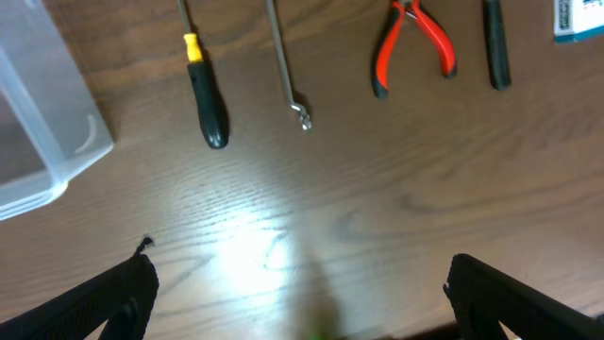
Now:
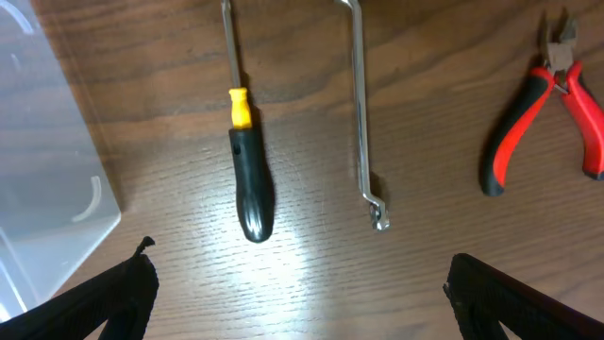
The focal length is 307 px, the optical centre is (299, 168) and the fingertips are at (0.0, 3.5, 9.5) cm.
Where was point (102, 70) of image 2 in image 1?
[88, 31]
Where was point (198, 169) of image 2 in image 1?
[169, 101]
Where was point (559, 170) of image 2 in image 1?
[425, 75]
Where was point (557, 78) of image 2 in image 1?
[408, 8]
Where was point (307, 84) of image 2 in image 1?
[238, 29]
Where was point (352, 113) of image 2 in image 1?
[273, 47]
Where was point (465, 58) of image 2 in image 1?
[345, 0]
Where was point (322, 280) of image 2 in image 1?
[273, 182]
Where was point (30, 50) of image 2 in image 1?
[34, 20]
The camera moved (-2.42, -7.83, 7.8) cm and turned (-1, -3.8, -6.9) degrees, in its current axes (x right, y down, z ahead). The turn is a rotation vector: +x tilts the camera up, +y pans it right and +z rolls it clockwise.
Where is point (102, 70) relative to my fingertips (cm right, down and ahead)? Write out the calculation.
Same point in image 1: (88, 31)
Lens distortion: small
With the camera's turn undone = (88, 31) rotated by (1, 3.8, 6.9) degrees = (132, 8)
Shift in y = 8 - 70 = -62 px
Pixels from centre = 8 - 168 = -160 px
Depth = (focal length * move down - pixels from centre * move ahead) / shift = (307 * (-7.83) - (-160) * 7.8) / (-62) = (-2403.81 - (-1248)) / (-62) = -1155.81 / (-62) = 18.6 cm
Right of the camera ~ -12.1 cm
Down from the camera ~ -6.0 cm
Offset = (right, down, depth) - fingertips = (-12.1, -6.0, 18.6) - (0.0, 3.5, 9.5) = (-12.1, -9.5, 9.1) cm
Between the fingers? no
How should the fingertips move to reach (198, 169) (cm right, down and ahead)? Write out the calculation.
Same point in image 1: (169, 101)
Lens distortion: small
With the camera's turn undone = (169, 101) rotated by (1, 3.8, 6.9) degrees = (201, 83)
Shift in y = 83 - 169 = -86 px
Pixels from centre = 83 - 168 = -85 px
Depth = (focal length * move down - pixels from centre * move ahead) / shift = (307 * (-7.83) - (-85) * 7.8) / (-86) = (-2403.81 - (-663)) / (-86) = -1740.81 / (-86) = 20.2 cm
Right of the camera = (x - centre x) * depth / focal length = (198 - 299) * 20.2 / 307 = -6.6 cm
Down from the camera = (y - centre y) * depth / focal length = (169 - 168) * 20.2 / 307 = 0.1 cm
Offset = (right, down, depth) - fingertips = (-6.6, 0.1, 20.2) - (0.0, 3.5, 9.5) = (-6.6, -3.4, 10.7) cm
Between the fingers? no
